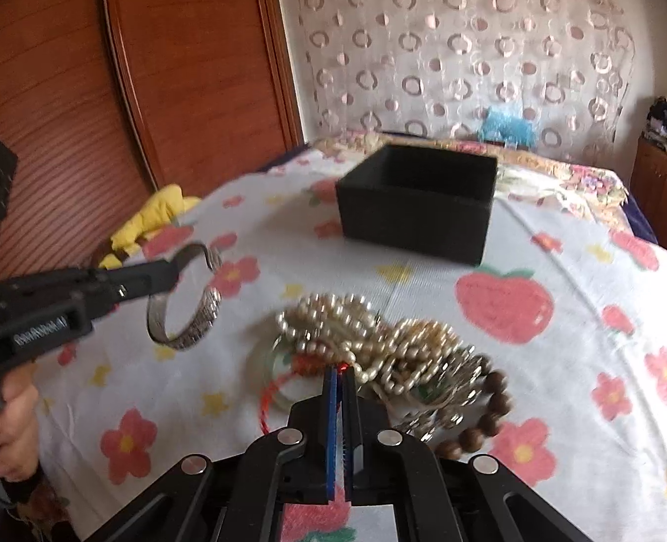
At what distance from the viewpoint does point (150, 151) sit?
742 mm

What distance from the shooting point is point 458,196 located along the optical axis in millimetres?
309

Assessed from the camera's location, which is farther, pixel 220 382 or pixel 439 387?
pixel 220 382

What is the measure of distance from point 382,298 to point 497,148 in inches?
52.16

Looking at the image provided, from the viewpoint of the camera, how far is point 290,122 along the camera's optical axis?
1323mm

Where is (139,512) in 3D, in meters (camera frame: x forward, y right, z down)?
(0.042, -0.045, 0.053)

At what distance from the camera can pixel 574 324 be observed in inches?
6.69

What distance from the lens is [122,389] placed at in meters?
0.183

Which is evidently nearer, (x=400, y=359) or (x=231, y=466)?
(x=231, y=466)

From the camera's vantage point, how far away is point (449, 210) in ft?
0.701

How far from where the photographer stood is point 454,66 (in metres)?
1.529

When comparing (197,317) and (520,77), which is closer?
(197,317)

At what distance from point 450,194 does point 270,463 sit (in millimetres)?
317

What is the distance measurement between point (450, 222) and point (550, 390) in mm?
140

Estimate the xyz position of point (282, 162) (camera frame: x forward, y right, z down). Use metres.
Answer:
(1.137, -0.200, -0.427)

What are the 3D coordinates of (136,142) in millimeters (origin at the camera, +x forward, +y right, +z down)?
(706, -574, -394)

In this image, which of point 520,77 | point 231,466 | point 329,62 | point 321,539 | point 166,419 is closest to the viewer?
point 231,466

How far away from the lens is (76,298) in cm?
9.5

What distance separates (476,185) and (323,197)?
0.587 ft

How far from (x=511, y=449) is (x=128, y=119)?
1.033m

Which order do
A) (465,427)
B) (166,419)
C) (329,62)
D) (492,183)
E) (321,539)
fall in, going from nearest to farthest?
1. (321,539)
2. (465,427)
3. (166,419)
4. (492,183)
5. (329,62)

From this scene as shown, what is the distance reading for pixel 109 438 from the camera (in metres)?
0.150

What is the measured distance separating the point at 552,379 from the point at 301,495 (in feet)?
0.543
